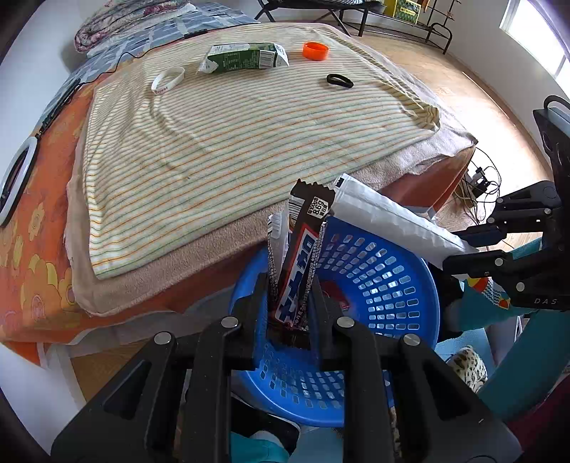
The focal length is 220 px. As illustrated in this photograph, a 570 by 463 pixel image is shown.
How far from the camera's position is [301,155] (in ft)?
0.711

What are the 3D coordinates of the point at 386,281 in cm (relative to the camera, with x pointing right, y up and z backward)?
(15.7, -8.9, -31.0)

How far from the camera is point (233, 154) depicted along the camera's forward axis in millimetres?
212

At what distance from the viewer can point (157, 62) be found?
11.61 inches

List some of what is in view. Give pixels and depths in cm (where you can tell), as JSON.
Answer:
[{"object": "striped blanket", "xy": [249, 125], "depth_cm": 22.8}, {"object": "white wristband", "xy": [167, 80], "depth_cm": 26.5}, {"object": "green milk carton", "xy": [242, 57], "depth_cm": 25.5}, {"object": "orange floral sheet", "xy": [32, 228]}, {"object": "dark chocolate bar wrapper", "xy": [302, 256], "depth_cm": 10.2}, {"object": "orange cap", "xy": [315, 50], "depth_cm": 29.0}]

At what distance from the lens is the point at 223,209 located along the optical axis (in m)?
0.184

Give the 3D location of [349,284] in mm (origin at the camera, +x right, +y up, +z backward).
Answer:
(128, -119, -419)

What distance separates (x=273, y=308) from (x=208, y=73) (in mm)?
338

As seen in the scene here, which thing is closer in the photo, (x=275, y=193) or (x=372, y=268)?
(x=275, y=193)

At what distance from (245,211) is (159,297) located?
0.505 ft

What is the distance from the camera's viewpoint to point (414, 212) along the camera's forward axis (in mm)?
441

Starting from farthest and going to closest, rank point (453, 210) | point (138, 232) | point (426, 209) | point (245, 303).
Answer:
1. point (453, 210)
2. point (426, 209)
3. point (138, 232)
4. point (245, 303)

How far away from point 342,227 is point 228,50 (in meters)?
0.326

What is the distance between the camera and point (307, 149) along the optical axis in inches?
8.68

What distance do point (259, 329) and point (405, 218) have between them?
12.4 centimetres

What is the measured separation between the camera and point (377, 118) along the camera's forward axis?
0.256 m

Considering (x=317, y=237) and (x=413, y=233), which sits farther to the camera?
(x=413, y=233)

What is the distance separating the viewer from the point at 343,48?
35.5 centimetres
